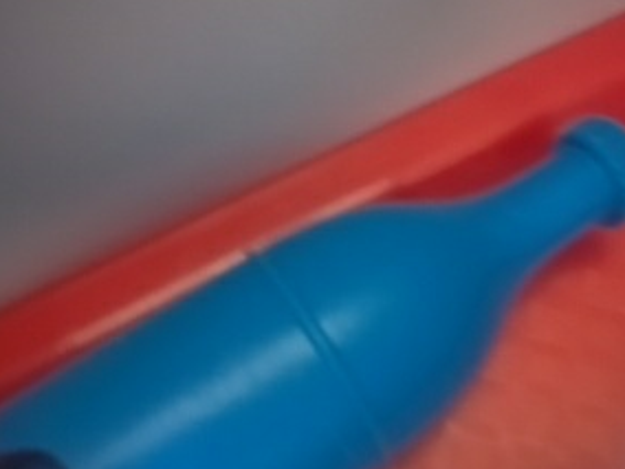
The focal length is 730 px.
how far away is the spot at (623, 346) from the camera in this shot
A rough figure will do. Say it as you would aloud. Four inches
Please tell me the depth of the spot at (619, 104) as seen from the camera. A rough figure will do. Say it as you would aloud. Five inches
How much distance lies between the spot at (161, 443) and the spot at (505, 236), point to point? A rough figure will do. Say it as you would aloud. Two inches
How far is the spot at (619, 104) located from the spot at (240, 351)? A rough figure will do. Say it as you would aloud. Three inches
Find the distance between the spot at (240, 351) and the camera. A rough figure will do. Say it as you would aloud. Four inches
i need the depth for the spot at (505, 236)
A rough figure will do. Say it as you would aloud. Four inches
